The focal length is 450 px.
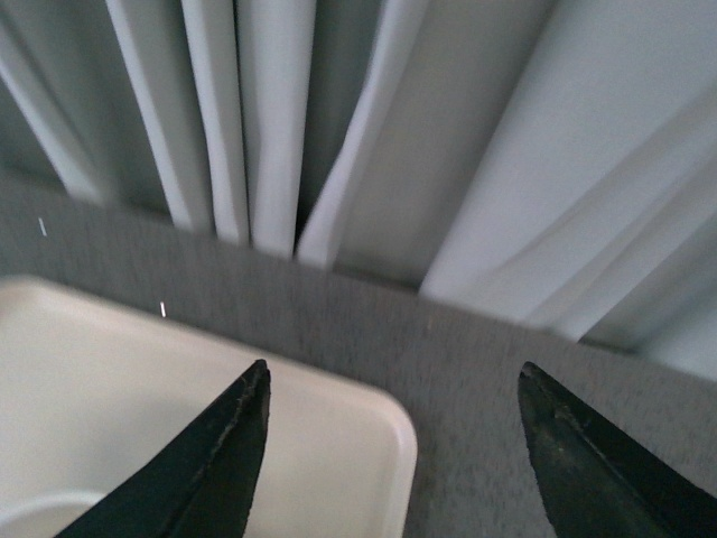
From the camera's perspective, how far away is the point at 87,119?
33.5 cm

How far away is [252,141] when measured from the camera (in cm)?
29.0

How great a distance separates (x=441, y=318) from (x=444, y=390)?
0.06m

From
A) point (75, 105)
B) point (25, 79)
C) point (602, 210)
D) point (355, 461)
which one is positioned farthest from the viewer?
point (75, 105)

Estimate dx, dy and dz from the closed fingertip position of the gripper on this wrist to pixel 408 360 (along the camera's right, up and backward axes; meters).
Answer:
(0.026, -0.037, -0.209)

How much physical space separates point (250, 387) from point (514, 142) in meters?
0.21

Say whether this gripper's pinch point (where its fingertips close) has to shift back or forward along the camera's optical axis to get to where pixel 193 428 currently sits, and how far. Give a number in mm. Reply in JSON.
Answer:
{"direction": "back", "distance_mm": 25}

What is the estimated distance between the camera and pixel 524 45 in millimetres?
217

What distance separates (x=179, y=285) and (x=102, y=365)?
71mm

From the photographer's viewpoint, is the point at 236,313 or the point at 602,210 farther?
the point at 236,313

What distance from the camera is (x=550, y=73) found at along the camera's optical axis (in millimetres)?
217

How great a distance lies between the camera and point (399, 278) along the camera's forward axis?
1.143 ft

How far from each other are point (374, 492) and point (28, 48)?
350 millimetres

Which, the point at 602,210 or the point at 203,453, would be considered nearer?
the point at 203,453

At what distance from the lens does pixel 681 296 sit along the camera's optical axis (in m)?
0.32

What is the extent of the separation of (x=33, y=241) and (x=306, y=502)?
0.852 ft

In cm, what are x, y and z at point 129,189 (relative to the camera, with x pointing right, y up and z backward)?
(-18.3, 6.7, -35.4)

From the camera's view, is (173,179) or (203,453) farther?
(173,179)

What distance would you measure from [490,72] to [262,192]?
0.17 m

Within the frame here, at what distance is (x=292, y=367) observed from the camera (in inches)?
11.46

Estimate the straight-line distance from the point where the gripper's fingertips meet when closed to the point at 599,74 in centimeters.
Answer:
17.1

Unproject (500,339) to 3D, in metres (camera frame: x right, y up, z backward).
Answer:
(0.105, -0.048, -0.333)

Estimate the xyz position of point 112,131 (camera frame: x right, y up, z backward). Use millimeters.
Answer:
(-198, 115, -356)

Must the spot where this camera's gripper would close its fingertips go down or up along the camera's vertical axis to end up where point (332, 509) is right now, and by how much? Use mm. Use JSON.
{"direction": "down", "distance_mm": 110}

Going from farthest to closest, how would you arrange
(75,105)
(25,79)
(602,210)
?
(75,105) > (25,79) > (602,210)

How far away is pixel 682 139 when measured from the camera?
19.4 centimetres

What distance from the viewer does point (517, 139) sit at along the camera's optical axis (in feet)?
0.80
